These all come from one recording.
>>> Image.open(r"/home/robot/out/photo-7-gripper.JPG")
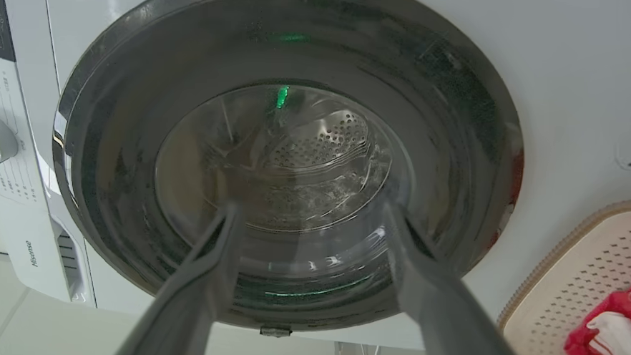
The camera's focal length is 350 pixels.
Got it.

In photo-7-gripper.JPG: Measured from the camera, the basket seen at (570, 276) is 44.8 cm away.
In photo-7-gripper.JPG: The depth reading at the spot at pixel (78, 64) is 27.8 cm.
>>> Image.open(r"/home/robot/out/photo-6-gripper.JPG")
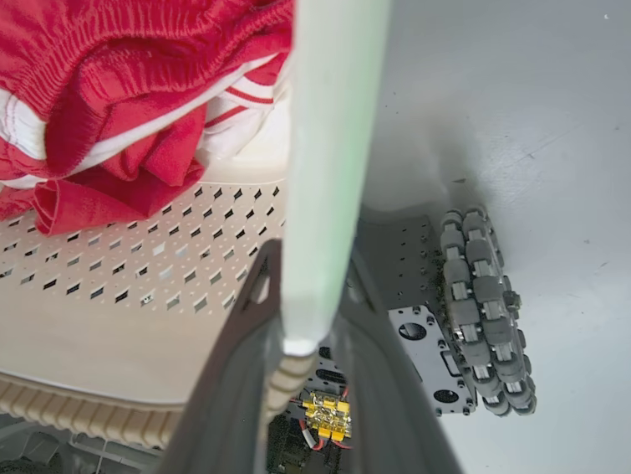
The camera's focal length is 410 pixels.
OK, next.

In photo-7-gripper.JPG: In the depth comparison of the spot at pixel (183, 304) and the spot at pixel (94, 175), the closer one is the spot at pixel (183, 304).
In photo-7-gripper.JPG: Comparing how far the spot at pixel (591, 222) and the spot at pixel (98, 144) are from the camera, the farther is the spot at pixel (591, 222).
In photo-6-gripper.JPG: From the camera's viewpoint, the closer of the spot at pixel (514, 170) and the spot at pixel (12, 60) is the spot at pixel (12, 60).
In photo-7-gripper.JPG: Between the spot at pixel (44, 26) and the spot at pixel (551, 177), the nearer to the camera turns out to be the spot at pixel (44, 26).
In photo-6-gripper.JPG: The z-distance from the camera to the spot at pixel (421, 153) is 44.2 cm.
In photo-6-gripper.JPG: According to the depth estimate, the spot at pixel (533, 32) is 35.6 cm from the camera.
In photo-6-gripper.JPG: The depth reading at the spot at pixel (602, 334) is 52.6 cm.
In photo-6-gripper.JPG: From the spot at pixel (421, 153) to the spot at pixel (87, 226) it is 34.1 cm.
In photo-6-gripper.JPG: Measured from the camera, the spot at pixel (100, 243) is 20.3 cm away.
